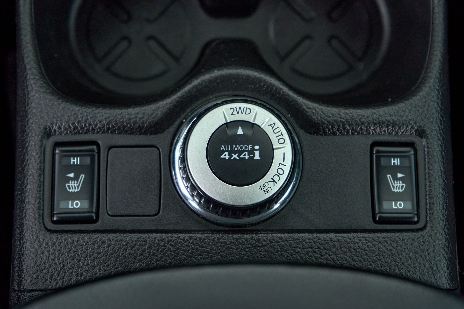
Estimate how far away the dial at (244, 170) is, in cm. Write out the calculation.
Edge pixels: (170, 162), (302, 162)
True size ≈ 6.0 cm
Size in pixels = 302 − 170 = 132 px
Focal length ≈ 900 px
Depth = focal length × true size ÷ size in pixels = 900 × 6.0 ÷ 132 = 40.9 cm
